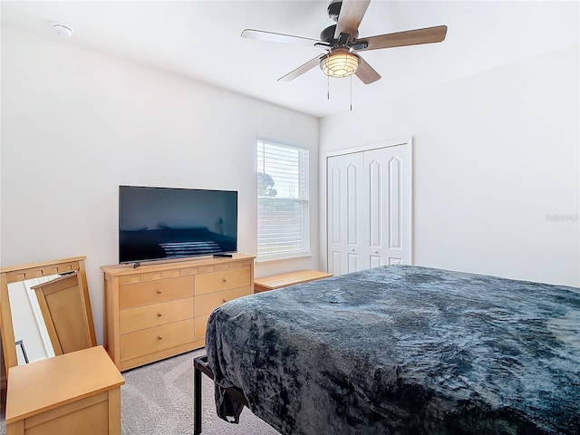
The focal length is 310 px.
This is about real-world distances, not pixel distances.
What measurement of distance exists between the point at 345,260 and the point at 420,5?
316 centimetres

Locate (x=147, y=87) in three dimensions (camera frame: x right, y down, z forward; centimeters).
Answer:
(-141, -129, 309)

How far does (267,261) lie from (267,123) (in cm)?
183

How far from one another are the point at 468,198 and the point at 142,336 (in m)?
3.48

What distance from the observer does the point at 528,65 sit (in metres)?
2.95

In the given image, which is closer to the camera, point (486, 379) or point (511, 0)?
point (486, 379)

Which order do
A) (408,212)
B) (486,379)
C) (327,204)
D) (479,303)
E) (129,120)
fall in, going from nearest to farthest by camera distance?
1. (486,379)
2. (479,303)
3. (129,120)
4. (408,212)
5. (327,204)

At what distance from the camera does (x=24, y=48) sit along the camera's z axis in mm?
2453

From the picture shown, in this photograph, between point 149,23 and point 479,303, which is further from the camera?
point 149,23

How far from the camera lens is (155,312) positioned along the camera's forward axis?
2.73 m

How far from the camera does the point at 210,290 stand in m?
3.07

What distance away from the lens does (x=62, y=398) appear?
1.55 metres

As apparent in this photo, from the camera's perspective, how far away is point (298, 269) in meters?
4.59

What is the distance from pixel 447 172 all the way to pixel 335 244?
1.81m

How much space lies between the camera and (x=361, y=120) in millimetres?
4305

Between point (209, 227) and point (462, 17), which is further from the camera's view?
point (209, 227)

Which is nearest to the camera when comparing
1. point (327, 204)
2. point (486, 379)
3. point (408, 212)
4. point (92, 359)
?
point (486, 379)

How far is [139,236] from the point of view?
109 inches

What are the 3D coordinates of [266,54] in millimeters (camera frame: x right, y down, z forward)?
(-211, -1485, 2850)

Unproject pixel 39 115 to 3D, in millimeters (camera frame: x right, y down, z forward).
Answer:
(-2027, -825, 2525)

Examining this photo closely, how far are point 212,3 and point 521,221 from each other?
129 inches

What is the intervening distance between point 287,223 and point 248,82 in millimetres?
1939

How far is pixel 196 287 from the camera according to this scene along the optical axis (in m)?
2.97
